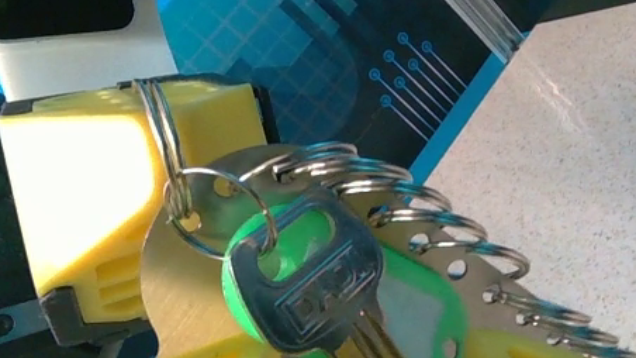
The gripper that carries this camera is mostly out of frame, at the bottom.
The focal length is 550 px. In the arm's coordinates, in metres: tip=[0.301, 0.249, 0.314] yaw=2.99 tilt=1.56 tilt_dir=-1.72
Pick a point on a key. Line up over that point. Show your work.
Key: pixel (318, 302)
Spot straight below the gripper: (370, 357)
Gap right in the picture ~ 0.002 m
Gap up in the picture ~ -0.001 m
Picture right, in the arm's axes = (cos(yaw), sin(yaw)) = (cos(2.99), sin(2.99)) = (-0.989, 0.151)
Picture up, in the arm's axes = (-sin(yaw), cos(yaw)) = (-0.151, -0.989)
Move = gap right * picture right + gap up * picture up = 0.002 * (-0.989, 0.151) + (-0.001) * (-0.151, -0.989) = (-0.002, 0.001) m
Target = tip + move = (0.301, 0.249) + (-0.002, 0.001) = (0.299, 0.250) m
Length of the move = sqrt((-0.002)**2 + 0.001**2) = 0.002 m
Lined up to begin with (within 0.02 m)? 0.002 < 0.02, so yes
